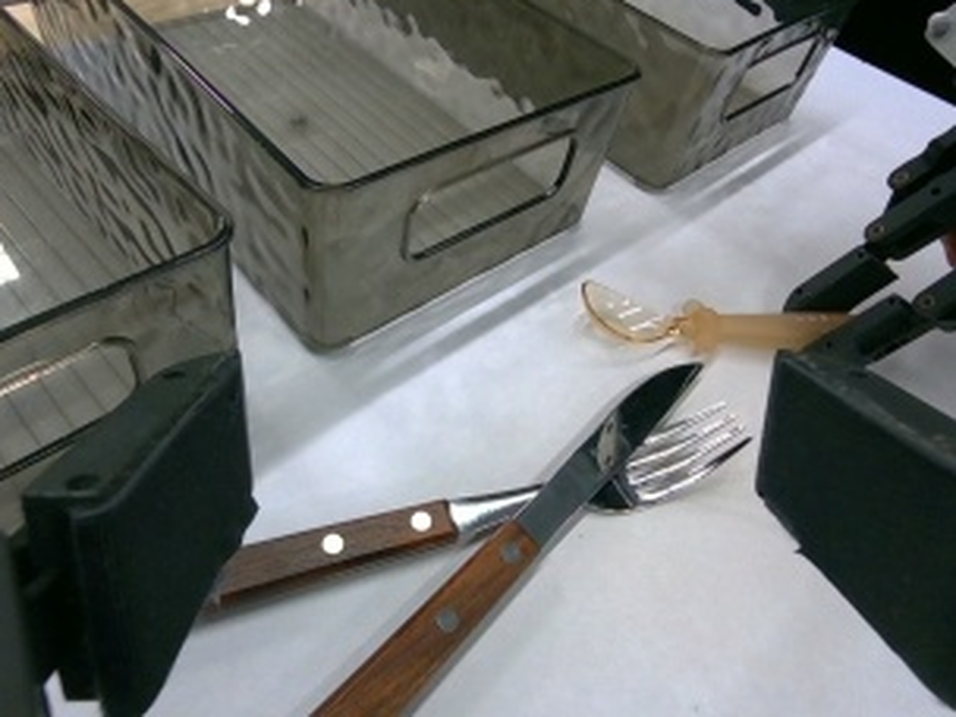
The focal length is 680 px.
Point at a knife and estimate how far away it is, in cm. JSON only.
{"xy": [400, 671], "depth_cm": 17.5}
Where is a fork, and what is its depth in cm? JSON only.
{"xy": [284, 564], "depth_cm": 18.9}
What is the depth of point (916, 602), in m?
0.071
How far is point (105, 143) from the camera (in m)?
0.211
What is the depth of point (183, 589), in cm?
7.6
